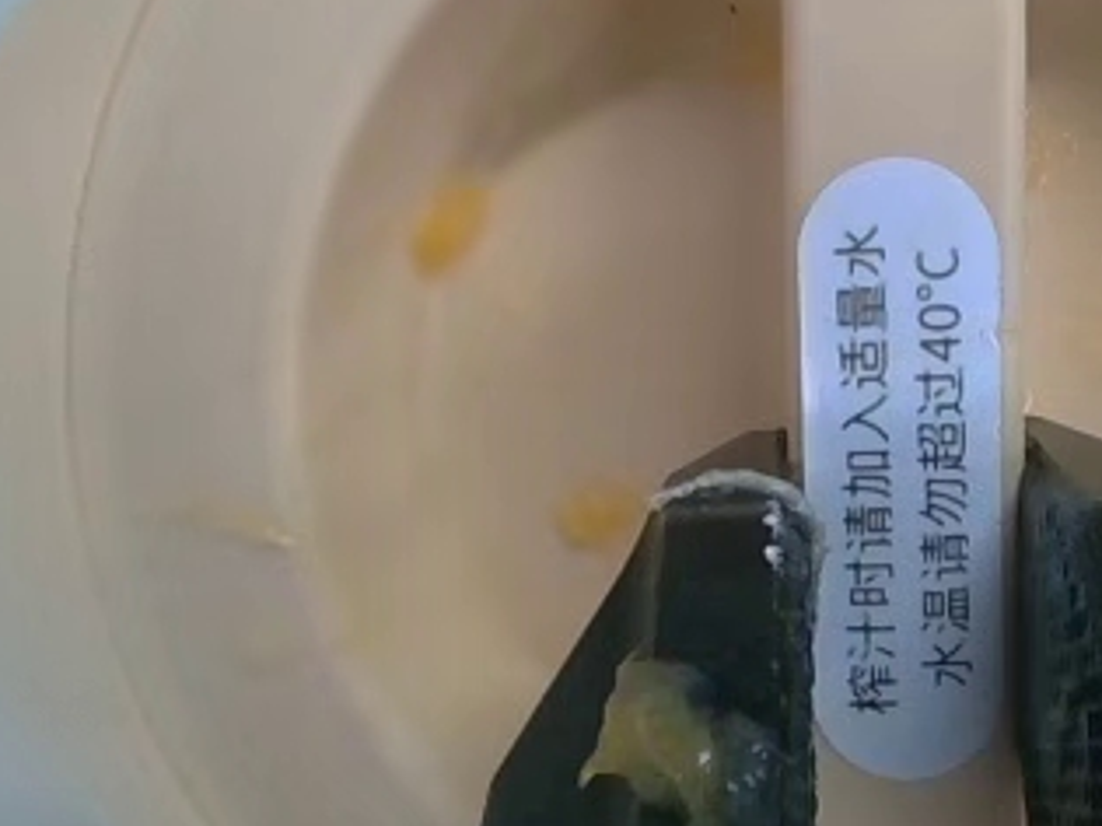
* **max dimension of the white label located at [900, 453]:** 42 mm
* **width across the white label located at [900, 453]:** 13 mm
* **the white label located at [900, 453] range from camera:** 92 mm
